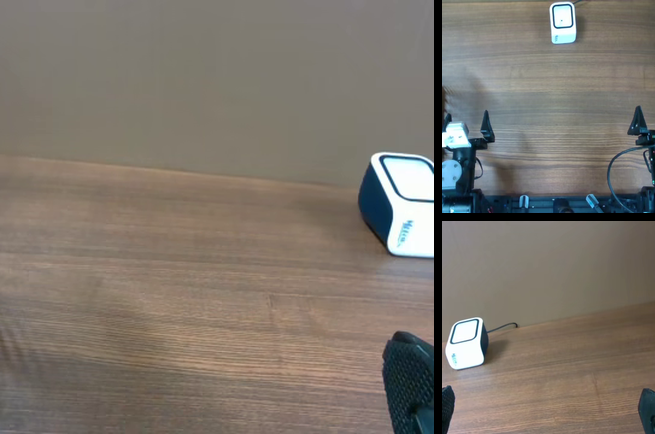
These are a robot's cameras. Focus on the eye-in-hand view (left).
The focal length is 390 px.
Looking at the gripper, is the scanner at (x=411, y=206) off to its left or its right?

Right

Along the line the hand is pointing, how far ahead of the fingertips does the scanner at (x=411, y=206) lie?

33.3 cm

